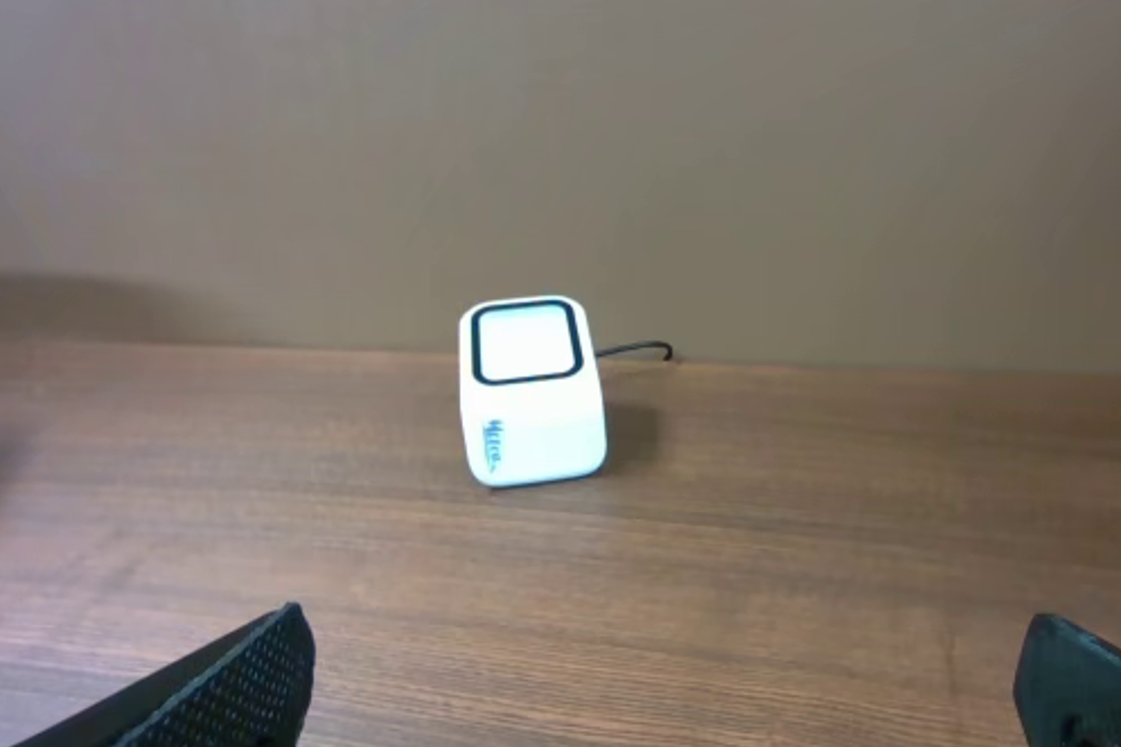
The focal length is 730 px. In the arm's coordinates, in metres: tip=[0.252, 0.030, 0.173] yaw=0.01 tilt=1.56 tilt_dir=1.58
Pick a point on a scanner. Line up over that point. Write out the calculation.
Scanner: at (533, 391)
Going straight down, the gripper lands: below the image
Error right in the image ≈ -0.088 m
Error up in the image ≈ 0.337 m
Image right, in the arm's axes = (cos(yaw), sin(yaw)) = (cos(0.01), sin(0.01)) = (1.000, 0.010)
Image up, in the arm's axes = (-sin(yaw), cos(yaw)) = (-0.010, 1.000)
Move = error right × image right + error up × image up = -0.088 × (1.000, 0.010) + 0.337 × (-0.010, 1.000) = (-0.091, 0.336) m
New position = tip + move = (0.252, 0.030) + (-0.091, 0.336) = (0.161, 0.366) m
Distance to move = √((-0.091)² + 0.336²) = 0.348 m
Already lined up (within 0.02 m)? 0.348 ≥ 0.02, so no
